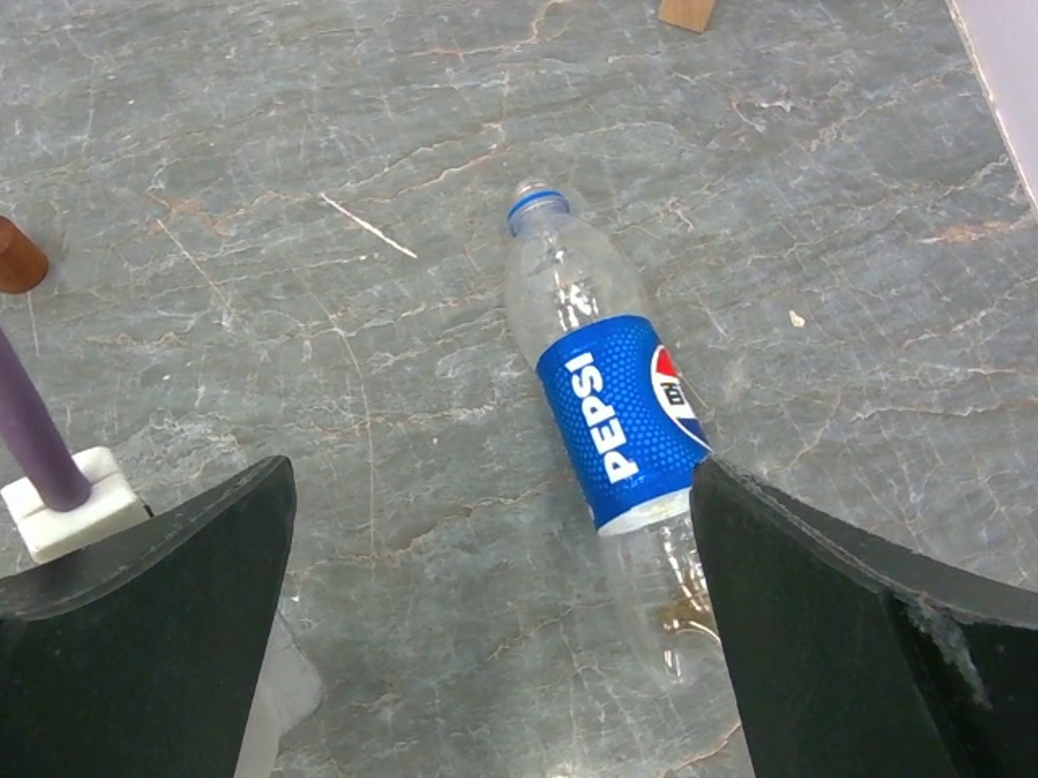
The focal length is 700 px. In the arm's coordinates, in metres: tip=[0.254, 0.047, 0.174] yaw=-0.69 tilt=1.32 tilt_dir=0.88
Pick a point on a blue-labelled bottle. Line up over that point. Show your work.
Blue-labelled bottle: pixel (596, 352)
Where the gripper would land: (495, 593)
Offset right in the image ≈ 0.040 m
Offset up in the image ≈ 0.085 m
Image right, in the arm's axes = (cos(yaw), sin(yaw)) = (cos(-0.69), sin(-0.69)) = (0.771, -0.637)
Image up, in the arm's axes = (-sin(yaw), cos(yaw)) = (0.637, 0.771)
Move = offset right × image right + offset up × image up = 0.040 × (0.771, -0.637) + 0.085 × (0.637, 0.771) = (0.085, 0.040) m
Target = tip + move = (0.254, 0.047) + (0.085, 0.040) = (0.339, 0.087) m
Distance to move = √(0.085² + 0.040²) = 0.094 m
Lined up already (within 0.02 m)? 0.094 ≥ 0.02, so no
